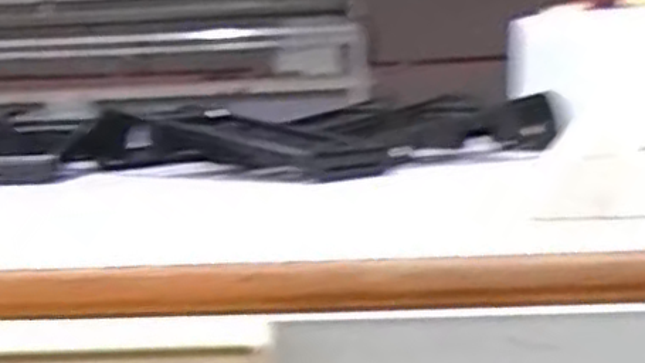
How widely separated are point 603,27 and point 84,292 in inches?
24.11

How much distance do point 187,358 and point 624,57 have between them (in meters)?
0.62

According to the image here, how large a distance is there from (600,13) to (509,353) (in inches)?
21.98

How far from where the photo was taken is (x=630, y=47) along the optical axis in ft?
2.54

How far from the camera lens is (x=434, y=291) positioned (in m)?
0.27

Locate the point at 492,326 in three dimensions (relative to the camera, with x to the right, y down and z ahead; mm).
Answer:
(49, 43, 275)

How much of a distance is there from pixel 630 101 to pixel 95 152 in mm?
428

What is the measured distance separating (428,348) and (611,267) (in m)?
0.06

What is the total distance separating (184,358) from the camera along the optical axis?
0.23 meters

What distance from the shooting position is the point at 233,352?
9.28 inches

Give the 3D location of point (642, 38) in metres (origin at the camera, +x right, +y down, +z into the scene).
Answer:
(0.252, -0.111, 0.773)

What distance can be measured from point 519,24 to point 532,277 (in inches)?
22.52

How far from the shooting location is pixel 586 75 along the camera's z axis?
0.79 m

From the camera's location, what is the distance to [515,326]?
276mm

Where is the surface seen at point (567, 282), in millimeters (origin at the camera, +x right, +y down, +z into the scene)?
(71, 30, 277)

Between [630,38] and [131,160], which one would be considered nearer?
[131,160]

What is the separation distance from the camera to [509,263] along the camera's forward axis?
10.83 inches

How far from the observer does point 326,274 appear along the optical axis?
266mm

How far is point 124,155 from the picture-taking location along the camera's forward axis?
0.66 meters
